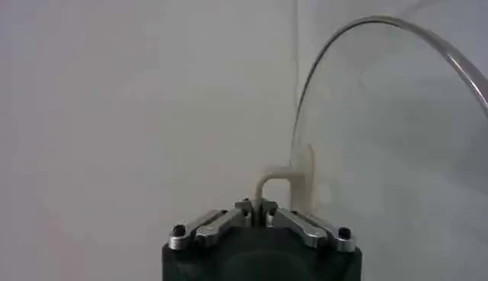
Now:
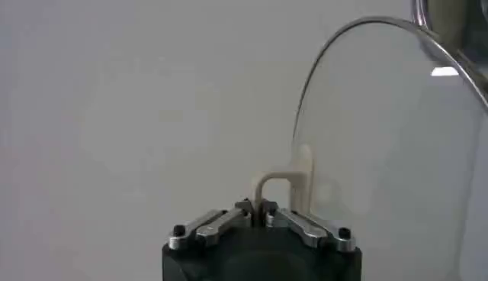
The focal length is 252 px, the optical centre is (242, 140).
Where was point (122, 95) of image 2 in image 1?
out of view
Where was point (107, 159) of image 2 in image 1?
out of view
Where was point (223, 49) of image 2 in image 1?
out of view
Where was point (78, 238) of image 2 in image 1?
out of view
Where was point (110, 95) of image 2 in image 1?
out of view
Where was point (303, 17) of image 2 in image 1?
out of view
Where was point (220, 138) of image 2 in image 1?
[58, 82]
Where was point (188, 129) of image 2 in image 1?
[18, 76]
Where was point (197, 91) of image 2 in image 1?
[18, 31]
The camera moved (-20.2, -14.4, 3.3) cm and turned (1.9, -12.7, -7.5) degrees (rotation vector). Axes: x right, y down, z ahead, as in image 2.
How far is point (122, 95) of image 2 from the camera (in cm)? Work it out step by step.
Match in image 1: out of view, so can't triangulate
Depth by eye ≈ 61.2 cm
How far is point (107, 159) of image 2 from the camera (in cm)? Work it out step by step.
Match in image 1: out of view, so can't triangulate
Depth by eye ≈ 63.7 cm
